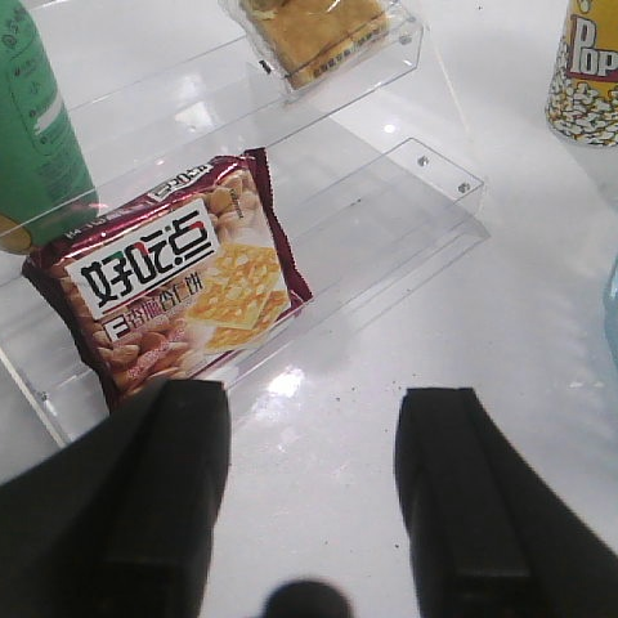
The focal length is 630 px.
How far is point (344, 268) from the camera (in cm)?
48.0
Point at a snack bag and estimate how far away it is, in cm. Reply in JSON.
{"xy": [307, 39], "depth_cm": 41.3}
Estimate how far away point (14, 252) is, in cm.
35.0
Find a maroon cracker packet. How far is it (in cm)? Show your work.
Pixel: (174, 282)
Endpoints: (73, 337), (280, 226)
Size in pixels = sqrt((280 - 73)^2 + (337 - 226)^2) = 235 px
Physical size: about 13.8 cm
Distance = focal length * physical size / size in pixels = 630 * 13.8 / 235 = 37.0 cm
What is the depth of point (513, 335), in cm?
43.8
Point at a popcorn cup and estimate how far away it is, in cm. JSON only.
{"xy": [609, 32], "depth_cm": 48.6}
